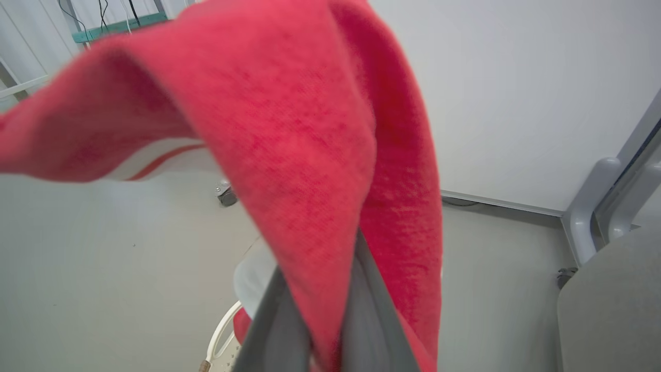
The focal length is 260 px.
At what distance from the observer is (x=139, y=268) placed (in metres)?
0.69

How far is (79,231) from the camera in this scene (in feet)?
2.75

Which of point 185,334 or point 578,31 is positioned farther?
point 185,334

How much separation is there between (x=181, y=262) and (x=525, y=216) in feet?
3.14

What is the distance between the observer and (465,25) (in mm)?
440

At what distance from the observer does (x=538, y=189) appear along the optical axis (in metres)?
0.57

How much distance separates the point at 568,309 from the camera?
36.0cm

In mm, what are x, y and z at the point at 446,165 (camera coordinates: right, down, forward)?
(296, -47, 627)

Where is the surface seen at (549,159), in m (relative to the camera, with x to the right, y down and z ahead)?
(0.474, -0.051, 0.523)

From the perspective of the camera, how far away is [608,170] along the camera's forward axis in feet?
1.57

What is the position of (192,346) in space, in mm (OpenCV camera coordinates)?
(-287, 346, 520)

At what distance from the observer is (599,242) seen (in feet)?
1.73

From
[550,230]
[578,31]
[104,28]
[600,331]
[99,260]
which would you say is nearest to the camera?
[600,331]

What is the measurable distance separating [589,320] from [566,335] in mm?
57

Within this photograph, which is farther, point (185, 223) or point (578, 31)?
point (185, 223)

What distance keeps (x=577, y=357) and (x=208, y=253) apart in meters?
0.78

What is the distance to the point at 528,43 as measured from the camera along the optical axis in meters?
0.42

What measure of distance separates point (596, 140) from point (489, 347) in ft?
1.48

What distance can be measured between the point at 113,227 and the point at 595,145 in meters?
1.33

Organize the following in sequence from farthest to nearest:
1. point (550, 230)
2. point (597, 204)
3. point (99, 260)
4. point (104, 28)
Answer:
1. point (104, 28)
2. point (99, 260)
3. point (550, 230)
4. point (597, 204)

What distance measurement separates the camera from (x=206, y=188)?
0.93m

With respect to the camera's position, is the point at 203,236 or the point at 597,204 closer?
the point at 597,204

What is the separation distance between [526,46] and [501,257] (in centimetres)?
45.9
